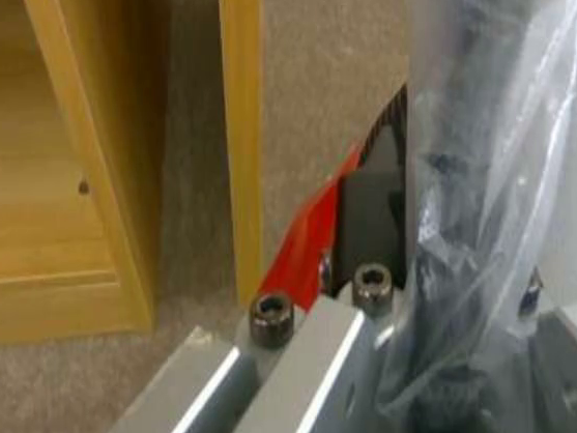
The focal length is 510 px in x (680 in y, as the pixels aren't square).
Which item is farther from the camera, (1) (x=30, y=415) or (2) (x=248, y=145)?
(1) (x=30, y=415)

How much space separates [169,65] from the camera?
0.69m

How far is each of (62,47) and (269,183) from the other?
1.121ft

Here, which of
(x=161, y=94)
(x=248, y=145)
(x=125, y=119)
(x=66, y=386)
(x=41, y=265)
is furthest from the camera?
(x=161, y=94)

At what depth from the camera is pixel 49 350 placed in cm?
53.1

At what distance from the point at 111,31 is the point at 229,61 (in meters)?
0.11

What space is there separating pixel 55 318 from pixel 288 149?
28.5 centimetres

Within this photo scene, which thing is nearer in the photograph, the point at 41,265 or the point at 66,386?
the point at 41,265

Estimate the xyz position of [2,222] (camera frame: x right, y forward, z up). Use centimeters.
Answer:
(-24.5, 47.8, -0.2)

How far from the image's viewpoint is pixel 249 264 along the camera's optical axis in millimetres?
480

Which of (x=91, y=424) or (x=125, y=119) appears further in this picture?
(x=91, y=424)

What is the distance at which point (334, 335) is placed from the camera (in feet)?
0.28

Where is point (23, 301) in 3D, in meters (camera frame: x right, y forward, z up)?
(-0.228, 0.483, -0.054)

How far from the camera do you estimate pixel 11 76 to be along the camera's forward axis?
544 mm

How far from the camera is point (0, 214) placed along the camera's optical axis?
1.576 feet

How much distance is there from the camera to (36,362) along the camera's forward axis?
0.53 meters

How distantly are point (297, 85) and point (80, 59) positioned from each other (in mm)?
409

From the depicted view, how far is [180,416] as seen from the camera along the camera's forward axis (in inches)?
3.02

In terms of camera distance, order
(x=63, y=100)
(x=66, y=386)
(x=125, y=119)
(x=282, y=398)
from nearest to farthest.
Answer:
(x=282, y=398)
(x=63, y=100)
(x=125, y=119)
(x=66, y=386)

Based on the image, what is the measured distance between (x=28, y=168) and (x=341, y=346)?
0.49 m

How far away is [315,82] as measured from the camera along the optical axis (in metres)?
0.69

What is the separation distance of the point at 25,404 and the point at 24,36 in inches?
11.01

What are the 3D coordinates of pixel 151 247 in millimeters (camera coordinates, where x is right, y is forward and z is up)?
(-132, 526, -21)
